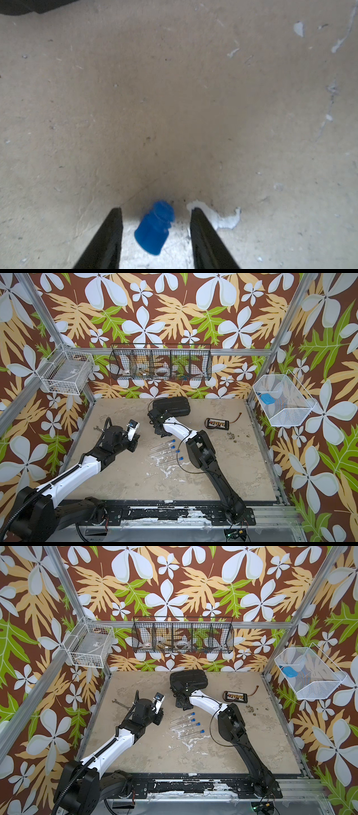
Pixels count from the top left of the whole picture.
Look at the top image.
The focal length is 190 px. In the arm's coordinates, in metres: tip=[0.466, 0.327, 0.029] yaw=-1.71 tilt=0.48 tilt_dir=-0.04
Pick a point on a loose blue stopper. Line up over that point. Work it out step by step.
Loose blue stopper: at (150, 233)
Where the gripper would land: (156, 217)
Error right in the picture ≈ -0.003 m
Error up in the picture ≈ -0.006 m
Picture right, in the arm's axes = (cos(yaw), sin(yaw)) = (cos(-1.71), sin(-1.71)) = (-0.139, -0.990)
Picture up, in the arm's axes = (-sin(yaw), cos(yaw)) = (0.990, -0.139)
Move = error right × picture right + error up × picture up = -0.003 × (-0.139, -0.990) + (-0.006) × (0.990, -0.139) = (-0.006, 0.004) m
New position = tip + move = (0.466, 0.327) + (-0.006, 0.004) = (0.460, 0.331) m
Length of the move = √((-0.006)² + 0.004²) = 0.007 m
Already lined up (within 0.02 m)? 0.007 < 0.02, so yes
